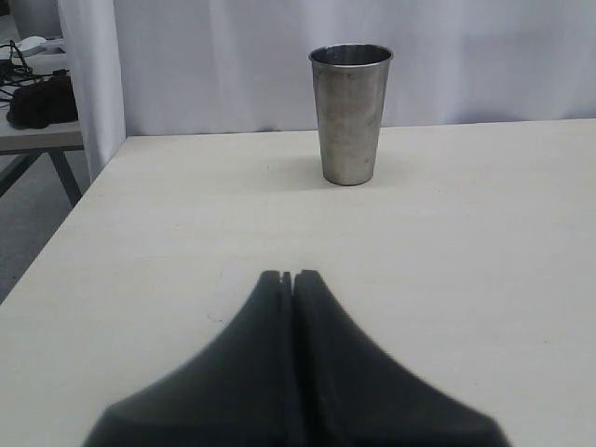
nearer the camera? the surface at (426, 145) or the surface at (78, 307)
surface at (78, 307)
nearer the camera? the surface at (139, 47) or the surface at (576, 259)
surface at (576, 259)
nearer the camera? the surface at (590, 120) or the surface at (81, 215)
surface at (81, 215)
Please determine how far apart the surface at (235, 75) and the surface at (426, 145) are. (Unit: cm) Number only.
27.8
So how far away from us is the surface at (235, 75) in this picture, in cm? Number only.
63.7
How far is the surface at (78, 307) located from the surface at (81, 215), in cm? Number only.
15.6
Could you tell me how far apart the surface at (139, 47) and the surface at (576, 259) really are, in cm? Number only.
56.3
